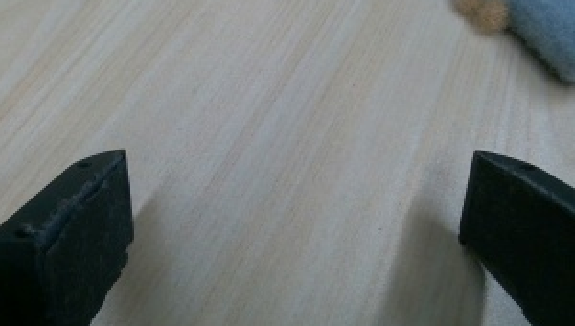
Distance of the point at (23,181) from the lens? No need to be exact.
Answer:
11 cm.
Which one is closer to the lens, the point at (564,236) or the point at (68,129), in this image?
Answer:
The point at (564,236).
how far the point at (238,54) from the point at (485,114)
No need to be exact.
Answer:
8 cm.
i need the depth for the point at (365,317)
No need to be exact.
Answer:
10 cm.
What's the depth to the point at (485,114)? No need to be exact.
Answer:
12 cm.
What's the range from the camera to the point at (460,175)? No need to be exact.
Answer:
11 cm.
